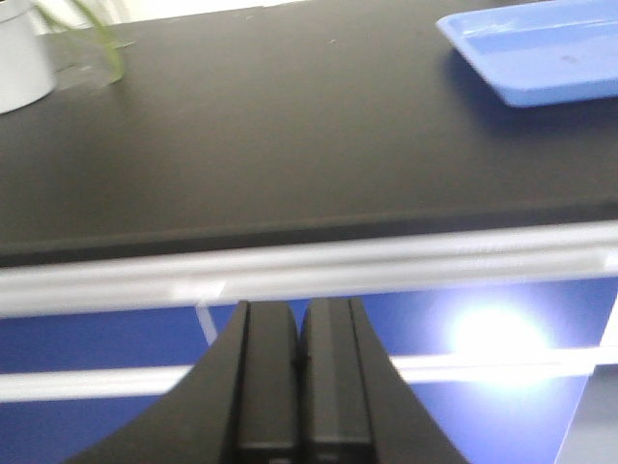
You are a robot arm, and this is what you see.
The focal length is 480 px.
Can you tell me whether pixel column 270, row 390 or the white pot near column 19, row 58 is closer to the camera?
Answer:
pixel column 270, row 390
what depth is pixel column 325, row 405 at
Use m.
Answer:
0.079m
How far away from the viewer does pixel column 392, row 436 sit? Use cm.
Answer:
7.0cm
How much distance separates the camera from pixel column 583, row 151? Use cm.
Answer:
38.5cm
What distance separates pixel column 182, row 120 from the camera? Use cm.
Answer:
54.7cm
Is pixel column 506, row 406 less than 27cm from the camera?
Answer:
no
